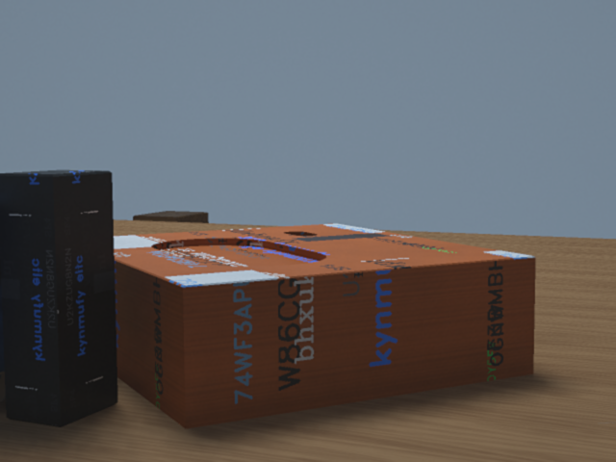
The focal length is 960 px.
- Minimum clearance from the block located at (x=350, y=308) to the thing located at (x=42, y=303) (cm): 1.1 centimeters
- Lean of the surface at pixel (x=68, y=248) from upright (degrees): 0°
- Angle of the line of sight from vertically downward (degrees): 84°
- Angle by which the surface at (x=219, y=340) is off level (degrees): 90°
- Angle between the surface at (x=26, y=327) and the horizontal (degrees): 90°
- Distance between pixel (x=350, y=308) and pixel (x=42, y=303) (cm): 10.6 centimeters
